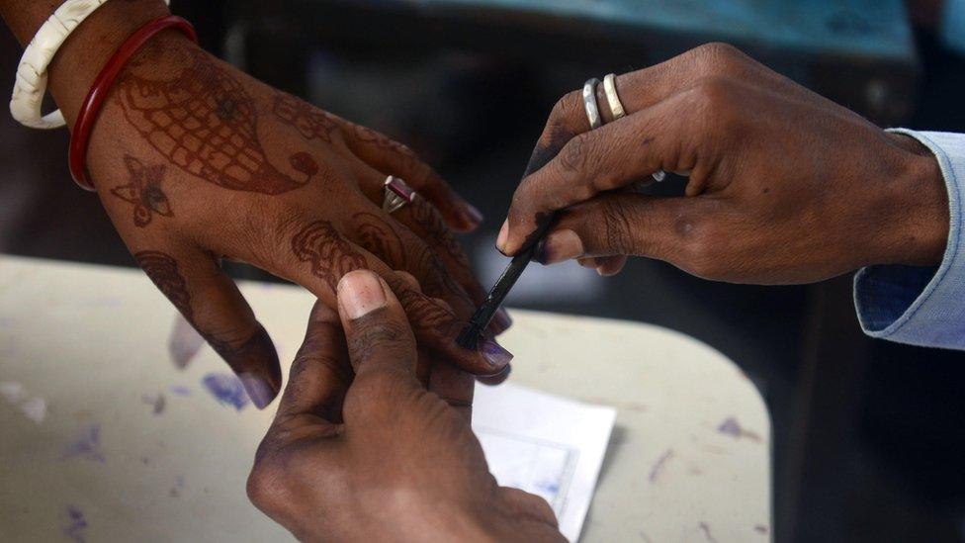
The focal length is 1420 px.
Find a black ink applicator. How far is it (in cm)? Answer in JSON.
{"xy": [500, 292], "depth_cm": 46.0}
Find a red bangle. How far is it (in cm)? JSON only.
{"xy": [105, 88], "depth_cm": 48.0}
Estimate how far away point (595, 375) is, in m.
0.546
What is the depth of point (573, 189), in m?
0.446
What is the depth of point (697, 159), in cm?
43.0
